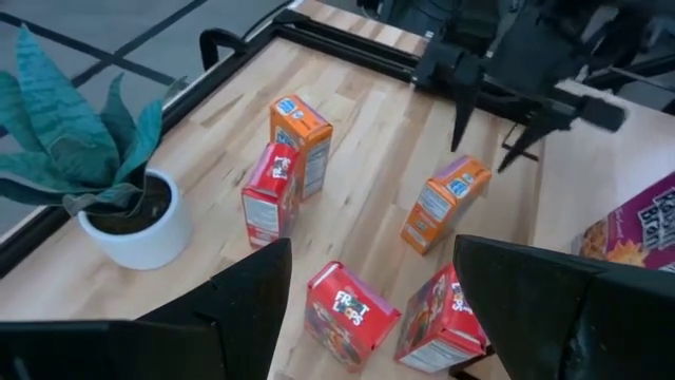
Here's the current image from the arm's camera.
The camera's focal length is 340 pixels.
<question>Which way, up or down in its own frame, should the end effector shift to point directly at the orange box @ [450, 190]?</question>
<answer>down</answer>
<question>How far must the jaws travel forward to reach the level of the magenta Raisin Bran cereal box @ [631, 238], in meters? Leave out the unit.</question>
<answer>0.132</answer>
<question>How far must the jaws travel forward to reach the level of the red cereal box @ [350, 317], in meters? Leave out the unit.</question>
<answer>0.131</answer>
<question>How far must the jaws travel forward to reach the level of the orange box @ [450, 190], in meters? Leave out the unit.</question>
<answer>0.254</answer>
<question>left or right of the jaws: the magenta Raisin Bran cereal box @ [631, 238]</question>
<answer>right</answer>
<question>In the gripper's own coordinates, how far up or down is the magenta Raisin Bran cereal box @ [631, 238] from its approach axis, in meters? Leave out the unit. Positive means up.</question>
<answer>-0.063</answer>
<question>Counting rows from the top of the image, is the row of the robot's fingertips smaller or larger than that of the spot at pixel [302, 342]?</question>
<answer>smaller</answer>
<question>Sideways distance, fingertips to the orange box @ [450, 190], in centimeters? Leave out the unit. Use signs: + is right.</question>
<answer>+10.9</answer>
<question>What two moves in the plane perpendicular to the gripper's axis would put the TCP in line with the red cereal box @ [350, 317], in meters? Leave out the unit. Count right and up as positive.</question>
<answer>(-0.002, -0.135)</answer>
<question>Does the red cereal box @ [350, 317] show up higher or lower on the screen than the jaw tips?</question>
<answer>lower</answer>
